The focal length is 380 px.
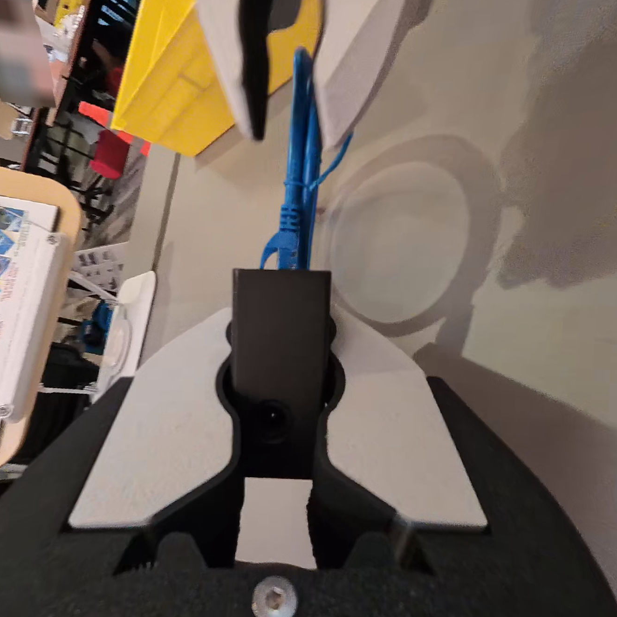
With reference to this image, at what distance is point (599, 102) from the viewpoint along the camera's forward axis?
0.559 feet

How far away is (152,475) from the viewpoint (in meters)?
0.065

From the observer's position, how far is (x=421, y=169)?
8.98 inches

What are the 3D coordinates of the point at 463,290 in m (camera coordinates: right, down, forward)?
(0.073, -0.007, 0.187)

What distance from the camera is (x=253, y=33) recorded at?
12.2 centimetres

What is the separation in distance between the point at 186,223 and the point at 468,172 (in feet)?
1.204

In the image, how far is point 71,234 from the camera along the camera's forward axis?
42.7 cm

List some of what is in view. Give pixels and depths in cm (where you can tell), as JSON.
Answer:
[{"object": "yellow bin", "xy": [173, 77], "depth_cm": 37.2}, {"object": "black switch", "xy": [280, 357], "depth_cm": 8.9}, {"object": "desk", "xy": [560, 231], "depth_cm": 16.6}, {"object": "blue ethernet cords", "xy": [296, 202]}]

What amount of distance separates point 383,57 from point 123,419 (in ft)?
0.378

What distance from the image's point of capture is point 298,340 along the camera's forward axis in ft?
0.294

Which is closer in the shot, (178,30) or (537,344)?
(537,344)

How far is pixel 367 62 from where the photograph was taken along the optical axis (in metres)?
0.111

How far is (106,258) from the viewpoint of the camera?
2.242m

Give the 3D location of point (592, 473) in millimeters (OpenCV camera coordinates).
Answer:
(97, 58, 134)

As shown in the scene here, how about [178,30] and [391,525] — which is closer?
[391,525]

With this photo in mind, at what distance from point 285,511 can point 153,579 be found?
203 millimetres

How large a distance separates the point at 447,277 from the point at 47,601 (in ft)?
0.627
